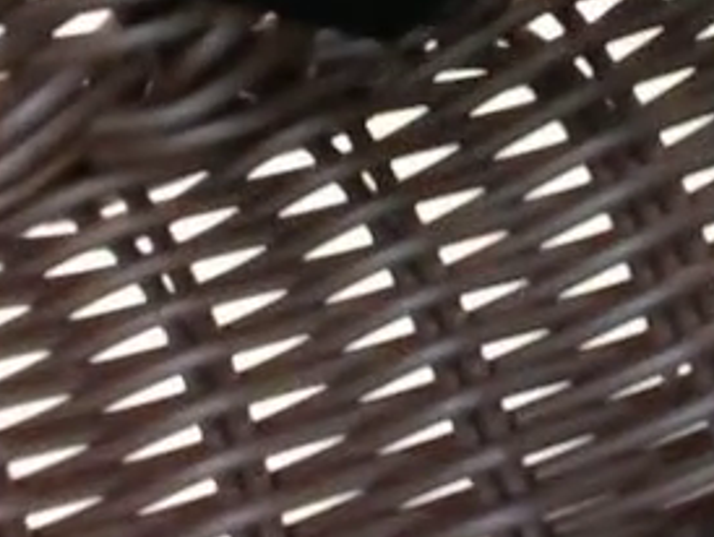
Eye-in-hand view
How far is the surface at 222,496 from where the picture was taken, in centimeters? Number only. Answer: 17.5
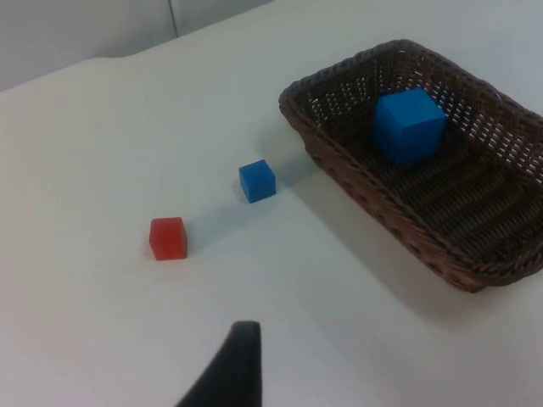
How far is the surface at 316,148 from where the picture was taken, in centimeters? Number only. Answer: 49.8
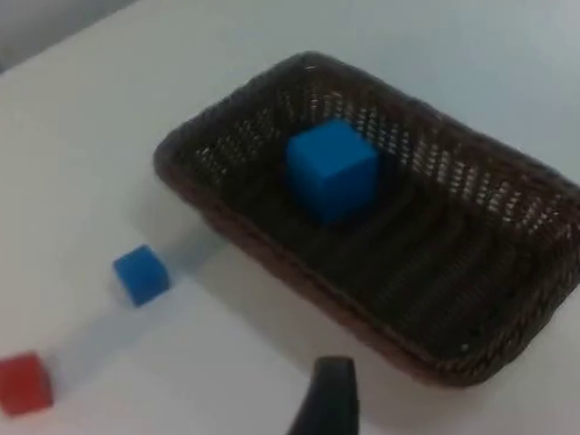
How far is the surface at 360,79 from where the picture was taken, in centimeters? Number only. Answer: 58.3
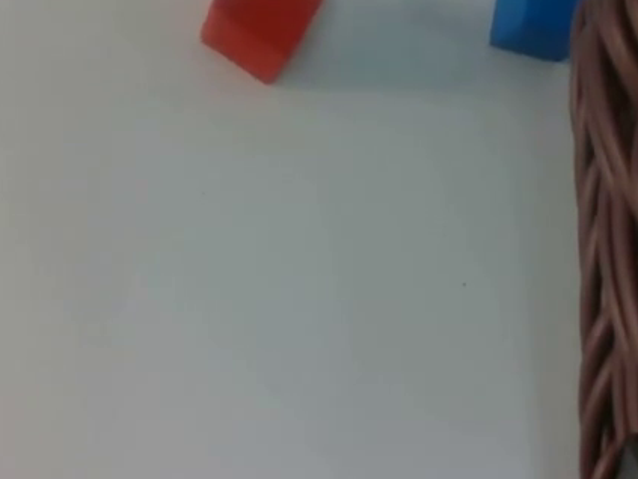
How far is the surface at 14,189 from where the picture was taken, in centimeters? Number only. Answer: 29.5
